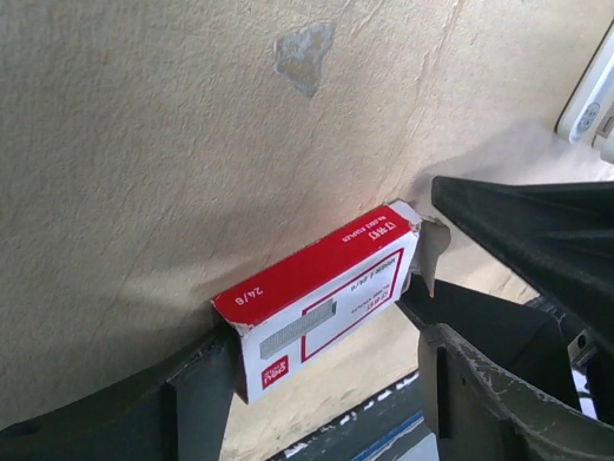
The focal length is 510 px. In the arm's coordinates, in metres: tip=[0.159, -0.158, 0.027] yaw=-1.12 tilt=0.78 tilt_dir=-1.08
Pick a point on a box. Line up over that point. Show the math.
Box: at (305, 302)
Going straight down, the gripper lands at: (315, 319)
Error right in the picture ~ -0.002 m
Error up in the picture ~ 0.010 m
Picture right, in the arm's axes = (cos(yaw), sin(yaw)) = (cos(-1.12), sin(-1.12)) = (0.436, -0.900)
Picture up, in the arm's axes = (-sin(yaw), cos(yaw)) = (0.900, 0.436)
Move = error right * picture right + error up * picture up = -0.002 * (0.436, -0.900) + 0.010 * (0.900, 0.436) = (0.008, 0.006) m
New position = tip + move = (0.159, -0.158) + (0.008, 0.006) = (0.167, -0.152) m
Distance to move = sqrt(0.008**2 + 0.006**2) = 0.010 m
Lined up before moving (within 0.02 m)? 0.010 < 0.02, so yes
